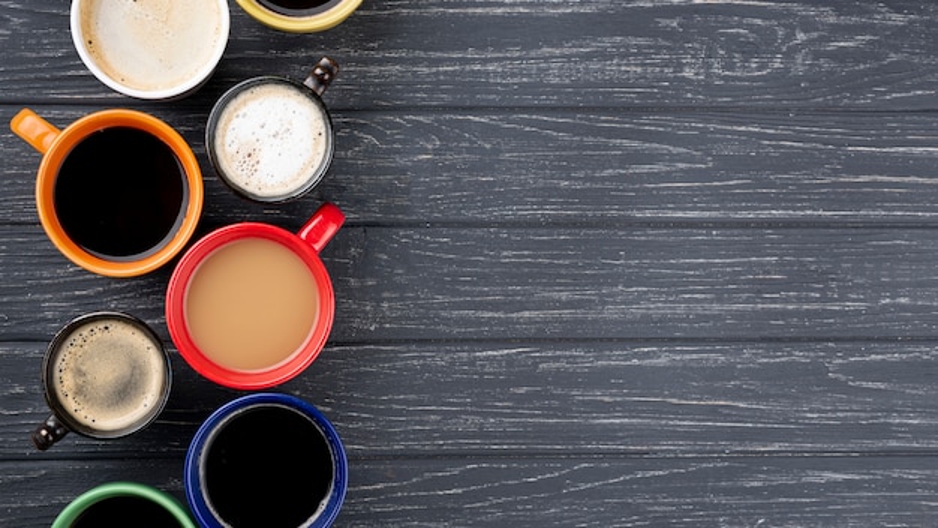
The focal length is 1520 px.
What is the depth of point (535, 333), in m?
0.884
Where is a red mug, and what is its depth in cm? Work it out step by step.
Location: (253, 302)
Endpoints: (191, 365), (340, 210)
Apparent span = √((340 - 191)² + (365 - 210)²) = 215 px
Real span ≈ 11.9 cm
Depth = focal length · real span / apparent span = 1520 · 11.9 / 215 = 84.1 cm
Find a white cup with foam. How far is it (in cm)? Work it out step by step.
Location: (273, 135)
Endpoints: (228, 185), (336, 63)
Apparent span = √((336 - 228)² + (185 - 63)²) = 163 px
Real span ≈ 9.0 cm
Depth = focal length · real span / apparent span = 1520 · 9.0 / 163 = 83.9 cm
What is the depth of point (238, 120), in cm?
84.4
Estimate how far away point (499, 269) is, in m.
0.883
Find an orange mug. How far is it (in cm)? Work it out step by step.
Location: (114, 189)
Endpoints: (15, 116), (186, 242)
Apparent span = √((186 - 15)² + (242 - 116)²) = 212 px
Real span ≈ 11.6 cm
Depth = focal length · real span / apparent span = 1520 · 11.6 / 212 = 83.2 cm
